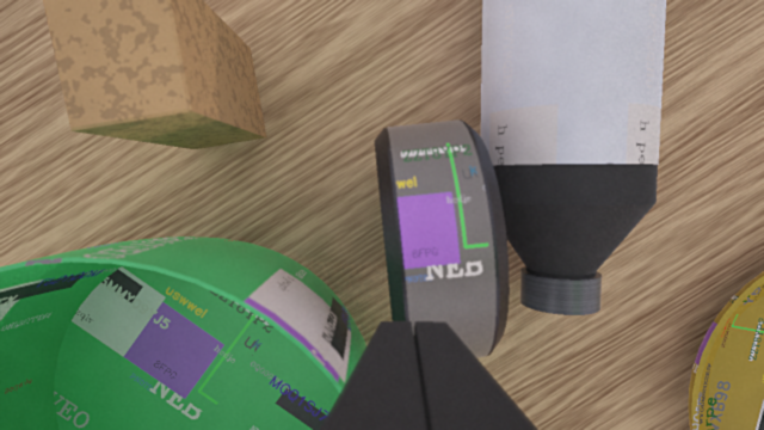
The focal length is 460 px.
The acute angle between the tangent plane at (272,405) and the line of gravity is 90°.
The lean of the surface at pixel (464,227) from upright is 77°.
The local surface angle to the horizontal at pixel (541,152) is 34°.
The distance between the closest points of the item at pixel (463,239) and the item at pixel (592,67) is 0.5 centimeters.
